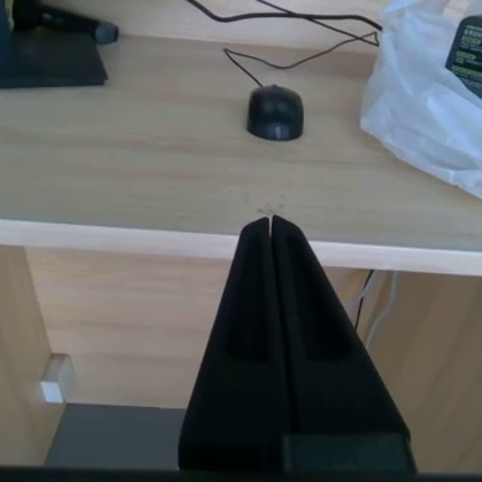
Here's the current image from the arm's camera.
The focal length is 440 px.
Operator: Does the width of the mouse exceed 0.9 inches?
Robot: yep
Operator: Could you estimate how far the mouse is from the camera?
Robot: 15.8 inches
